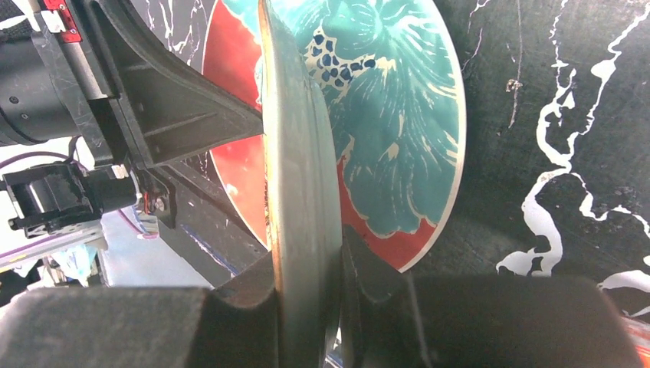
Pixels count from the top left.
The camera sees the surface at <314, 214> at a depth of 8.9 centimetres.
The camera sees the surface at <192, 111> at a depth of 21.8 centimetres.
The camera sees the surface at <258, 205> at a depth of 27.3 centimetres.
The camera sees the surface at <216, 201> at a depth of 37.1 centimetres.
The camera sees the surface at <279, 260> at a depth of 8.0 centimetres.
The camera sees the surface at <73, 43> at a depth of 16.2 centimetres.
